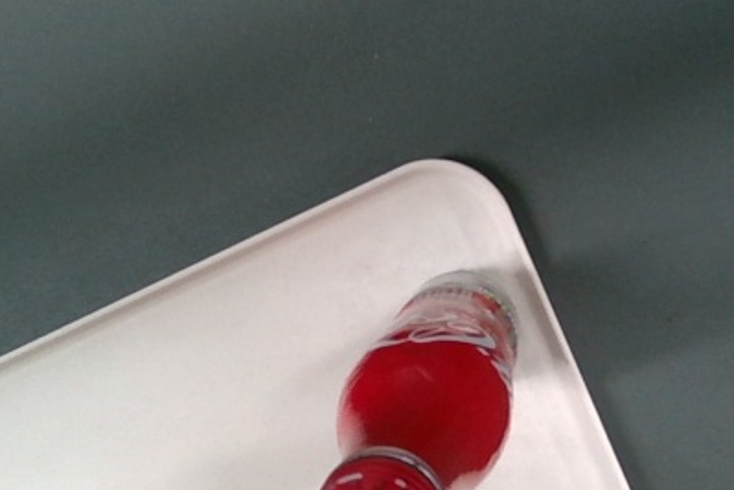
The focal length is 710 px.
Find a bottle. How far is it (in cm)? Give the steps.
Location: (429, 393)
Endpoints: (340, 398), (478, 479)
Apparent size = sqrt((478 - 340)**2 + (479 - 398)**2) = 160 px
Physical size ~ 4.5 cm
Depth = focal length * physical size / apparent size = 710 * 4.5 / 160 = 20.0 cm
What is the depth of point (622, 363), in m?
0.305
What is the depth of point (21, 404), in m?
0.341
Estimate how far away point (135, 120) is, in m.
0.308
